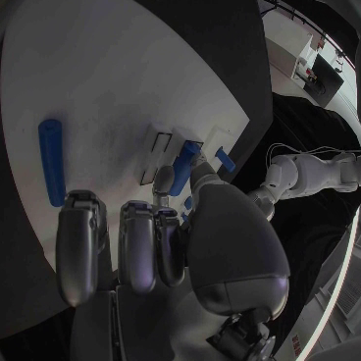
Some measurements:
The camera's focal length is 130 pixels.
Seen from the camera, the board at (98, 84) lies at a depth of 2.5 inches.
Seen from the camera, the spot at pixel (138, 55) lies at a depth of 2.7 inches.
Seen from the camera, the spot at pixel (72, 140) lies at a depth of 2.8 inches.
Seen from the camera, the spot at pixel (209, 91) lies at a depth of 5.4 inches.
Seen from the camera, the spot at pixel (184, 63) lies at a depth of 3.7 inches.
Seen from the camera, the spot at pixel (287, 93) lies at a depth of 43.3 inches.
